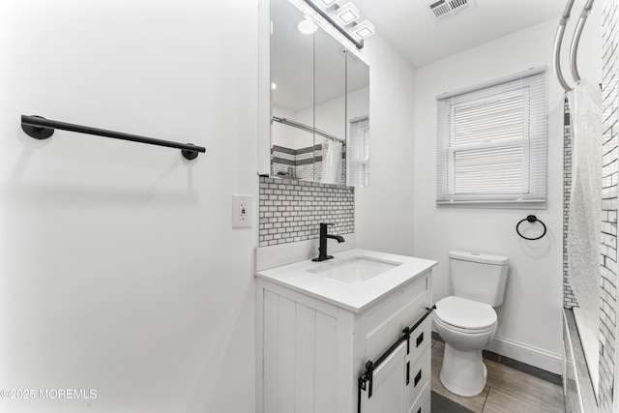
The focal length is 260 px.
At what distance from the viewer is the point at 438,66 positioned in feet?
7.38

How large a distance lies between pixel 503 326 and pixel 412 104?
196 centimetres

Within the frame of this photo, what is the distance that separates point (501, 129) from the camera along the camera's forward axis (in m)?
1.99

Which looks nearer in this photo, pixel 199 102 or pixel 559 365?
pixel 199 102

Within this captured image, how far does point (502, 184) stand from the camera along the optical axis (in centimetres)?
198

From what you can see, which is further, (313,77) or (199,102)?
(313,77)

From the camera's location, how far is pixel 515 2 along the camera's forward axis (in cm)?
162

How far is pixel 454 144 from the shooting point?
2195 millimetres

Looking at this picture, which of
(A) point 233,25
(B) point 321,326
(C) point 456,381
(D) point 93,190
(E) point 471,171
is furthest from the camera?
(E) point 471,171

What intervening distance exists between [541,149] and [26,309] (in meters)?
2.70

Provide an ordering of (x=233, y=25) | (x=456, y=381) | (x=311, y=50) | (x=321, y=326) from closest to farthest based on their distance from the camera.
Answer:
(x=321, y=326) → (x=233, y=25) → (x=311, y=50) → (x=456, y=381)

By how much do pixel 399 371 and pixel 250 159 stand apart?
1.08 metres

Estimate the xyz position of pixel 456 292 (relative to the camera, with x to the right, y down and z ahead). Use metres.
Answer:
(1.16, 0.68, 2.03)

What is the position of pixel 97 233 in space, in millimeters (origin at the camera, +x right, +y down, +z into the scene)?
(-605, 77, 730)

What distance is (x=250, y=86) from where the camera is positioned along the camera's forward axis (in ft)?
3.65

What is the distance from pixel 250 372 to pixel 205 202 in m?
0.76

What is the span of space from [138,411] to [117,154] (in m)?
0.80

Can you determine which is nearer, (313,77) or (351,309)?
(351,309)

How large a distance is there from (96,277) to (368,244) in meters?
1.49

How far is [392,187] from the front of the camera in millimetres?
2059

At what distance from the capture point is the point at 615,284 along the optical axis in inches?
24.9

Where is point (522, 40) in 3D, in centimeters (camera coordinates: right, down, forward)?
(156, -121, 187)

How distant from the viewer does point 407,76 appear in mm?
2256
